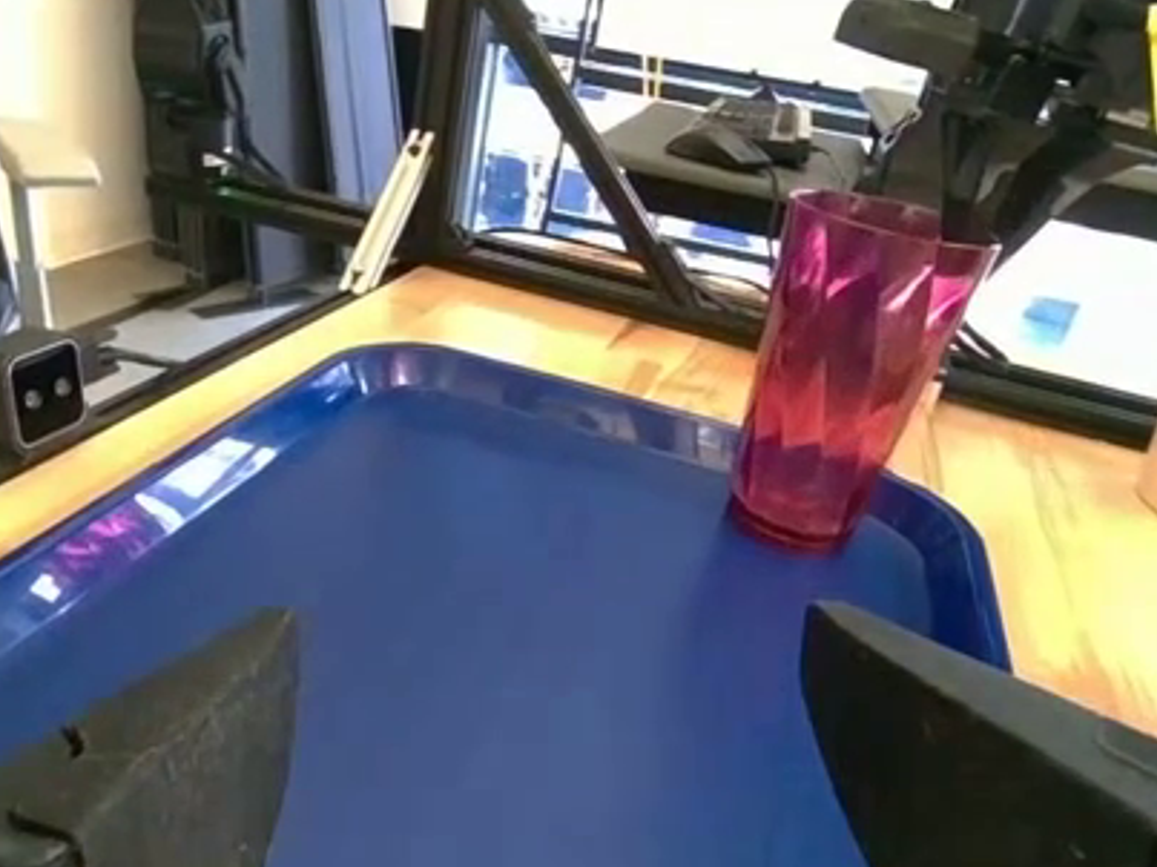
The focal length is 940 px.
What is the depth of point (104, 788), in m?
0.063
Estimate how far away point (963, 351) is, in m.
0.719
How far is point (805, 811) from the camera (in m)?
0.315
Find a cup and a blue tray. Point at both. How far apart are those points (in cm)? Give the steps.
Cup: at (874, 279), depth: about 38.9 cm
Blue tray: at (561, 828), depth: about 29.5 cm
Offset in the image plane: about 24.0 cm
Depth offset = 38.9 - 29.5 = 9.4 cm
Distance = sqrt(offset in the image plane^2 + depth offset^2) = sqrt(24.0^2 + 9.4^2) = 25.8 cm
